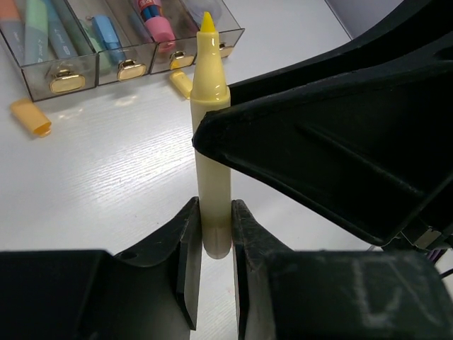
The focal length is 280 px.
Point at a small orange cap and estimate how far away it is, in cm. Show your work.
Pixel: (32, 117)
Endpoints: (22, 125), (40, 110)
Span in pixels = √((40 − 22)² + (125 − 110)²) = 23 px
Actual span ≈ 2.5 cm
Distance from the camera = focal length × actual span / span in pixels = 280 × 2.5 / 23 = 30.4 cm
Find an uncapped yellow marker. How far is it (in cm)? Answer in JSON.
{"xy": [211, 166], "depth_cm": 10.2}
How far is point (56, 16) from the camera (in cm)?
35.3
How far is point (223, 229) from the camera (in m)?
0.12
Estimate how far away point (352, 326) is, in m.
0.03
